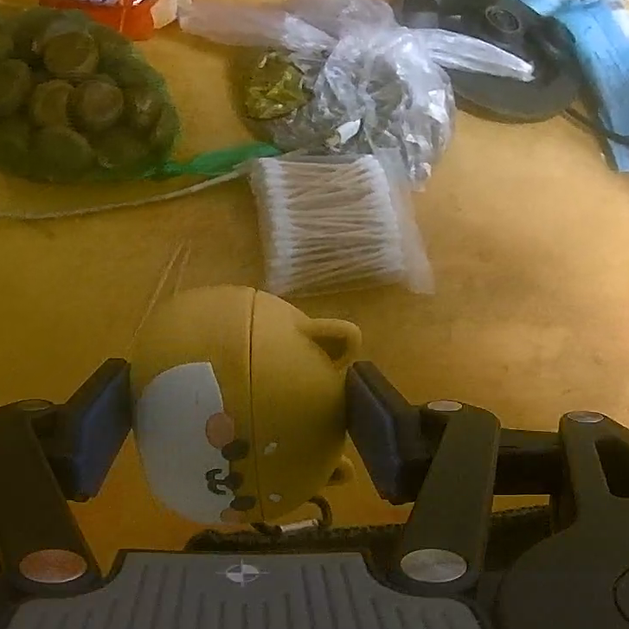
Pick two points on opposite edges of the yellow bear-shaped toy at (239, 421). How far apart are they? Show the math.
True size ≈ 5.2 cm
Edge pixels: (232, 523), (249, 288)
Size in pixels = √((249 - 232)² + (523 - 288)²) = 236 px
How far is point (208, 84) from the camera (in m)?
0.405
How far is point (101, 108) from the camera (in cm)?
33.6
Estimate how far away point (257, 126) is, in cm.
39.0
